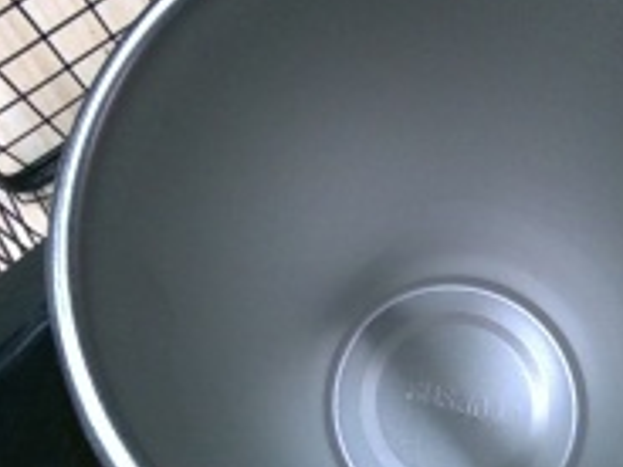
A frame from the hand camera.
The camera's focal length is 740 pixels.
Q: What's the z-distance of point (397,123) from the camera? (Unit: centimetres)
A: About 9.8 centimetres.
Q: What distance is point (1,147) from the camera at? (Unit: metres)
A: About 0.215 metres.
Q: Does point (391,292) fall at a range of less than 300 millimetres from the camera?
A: Yes.
